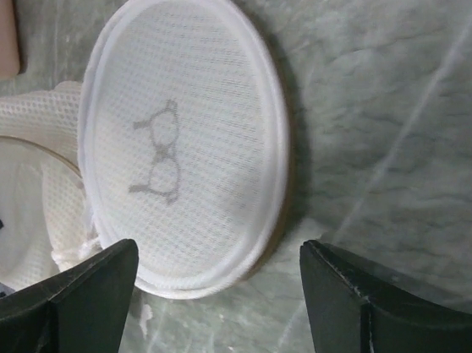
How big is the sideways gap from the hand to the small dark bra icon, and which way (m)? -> 0.032 m left.
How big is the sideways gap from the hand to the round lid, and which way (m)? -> 0.020 m left.
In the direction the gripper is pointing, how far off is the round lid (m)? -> Roughly 0.058 m.
